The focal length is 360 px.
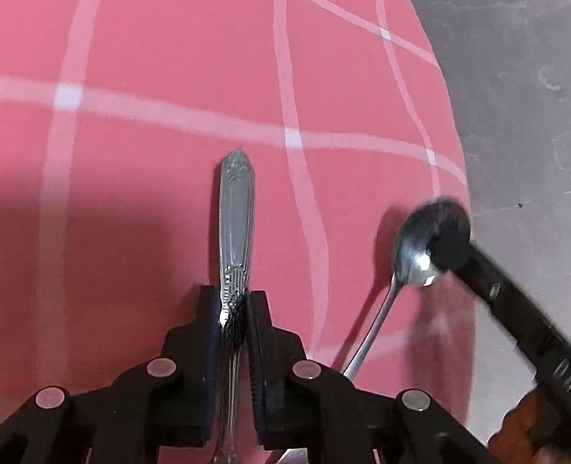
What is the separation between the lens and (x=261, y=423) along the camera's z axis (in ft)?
0.225

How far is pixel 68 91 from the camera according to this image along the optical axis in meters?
0.102

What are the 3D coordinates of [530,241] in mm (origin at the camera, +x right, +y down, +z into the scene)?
(441, 24, 529)

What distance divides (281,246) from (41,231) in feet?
0.293

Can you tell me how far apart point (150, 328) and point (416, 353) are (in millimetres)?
156

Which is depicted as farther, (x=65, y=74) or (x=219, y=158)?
(x=219, y=158)

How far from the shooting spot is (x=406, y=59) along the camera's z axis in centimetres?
24.3

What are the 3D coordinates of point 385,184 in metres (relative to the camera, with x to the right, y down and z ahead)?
(0.055, -0.025, 0.188)

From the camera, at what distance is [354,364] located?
0.153m

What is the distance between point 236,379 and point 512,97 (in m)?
0.674

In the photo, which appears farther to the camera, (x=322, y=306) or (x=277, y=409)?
(x=322, y=306)

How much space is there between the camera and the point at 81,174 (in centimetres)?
10.3

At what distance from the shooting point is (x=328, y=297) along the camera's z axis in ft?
0.504

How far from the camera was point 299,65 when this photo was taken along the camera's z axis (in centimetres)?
17.4

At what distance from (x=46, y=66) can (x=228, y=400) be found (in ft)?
0.448

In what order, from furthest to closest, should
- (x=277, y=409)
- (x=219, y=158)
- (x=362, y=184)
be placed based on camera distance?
1. (x=362, y=184)
2. (x=219, y=158)
3. (x=277, y=409)

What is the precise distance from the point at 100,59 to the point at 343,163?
12.1 cm

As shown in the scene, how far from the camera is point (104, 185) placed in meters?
0.108

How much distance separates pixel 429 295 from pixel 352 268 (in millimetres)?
77

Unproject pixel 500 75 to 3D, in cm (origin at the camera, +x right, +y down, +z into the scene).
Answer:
(42.1, -28.0, 54.3)

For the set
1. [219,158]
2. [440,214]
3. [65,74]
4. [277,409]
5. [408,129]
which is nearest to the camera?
[277,409]

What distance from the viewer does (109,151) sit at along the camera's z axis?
0.110m

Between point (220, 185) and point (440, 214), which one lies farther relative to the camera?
point (440, 214)
